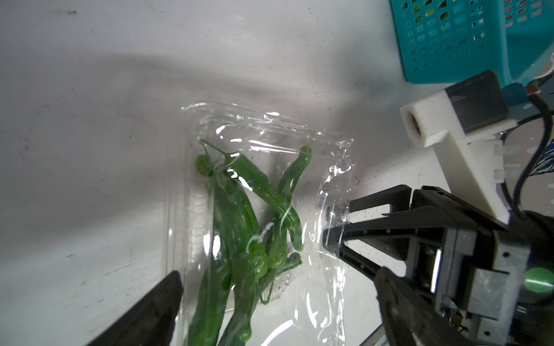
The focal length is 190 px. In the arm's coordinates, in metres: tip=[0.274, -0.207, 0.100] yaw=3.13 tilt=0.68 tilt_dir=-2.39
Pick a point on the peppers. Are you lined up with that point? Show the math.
Peppers: pixel (240, 215)
Where the gripper would land if it went straight down: (237, 241)
Error right in the image: about 0.003 m
Error up in the image: about 0.017 m
Image right, in the arm's axes = (cos(yaw), sin(yaw)) = (cos(3.13), sin(3.13)) = (-1.000, 0.012)
Image up, in the arm's axes = (-sin(yaw), cos(yaw)) = (-0.012, -1.000)
Move = error right * image right + error up * image up = 0.003 * (-1.000, 0.012) + 0.017 * (-0.012, -1.000) = (-0.003, -0.017) m
Goal = tip + move = (0.274, -0.207) + (-0.003, -0.017) = (0.271, -0.224) m
Distance to move = sqrt((-0.003)^2 + (-0.017)^2) = 0.017 m
Lined up (within 0.02 m)? 0.017 < 0.02, so yes
